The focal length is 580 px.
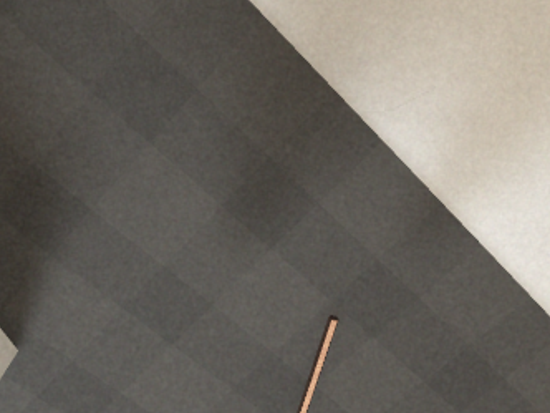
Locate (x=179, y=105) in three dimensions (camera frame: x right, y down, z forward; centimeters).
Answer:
(-2.4, -2.5, 14.8)

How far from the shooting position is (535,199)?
0.530 ft

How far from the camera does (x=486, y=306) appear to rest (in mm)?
171

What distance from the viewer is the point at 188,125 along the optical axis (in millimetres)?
149

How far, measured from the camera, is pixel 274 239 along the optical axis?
16.1 cm

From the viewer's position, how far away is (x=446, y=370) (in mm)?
178

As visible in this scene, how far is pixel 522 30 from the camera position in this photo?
0.147 metres

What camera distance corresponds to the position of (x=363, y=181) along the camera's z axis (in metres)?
0.156

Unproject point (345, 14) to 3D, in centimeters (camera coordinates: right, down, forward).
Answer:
(1.7, -4.5, 14.4)

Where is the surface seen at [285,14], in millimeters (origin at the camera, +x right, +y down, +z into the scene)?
(3, -45, 143)

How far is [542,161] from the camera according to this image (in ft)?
0.518

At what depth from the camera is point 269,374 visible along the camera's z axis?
176 millimetres
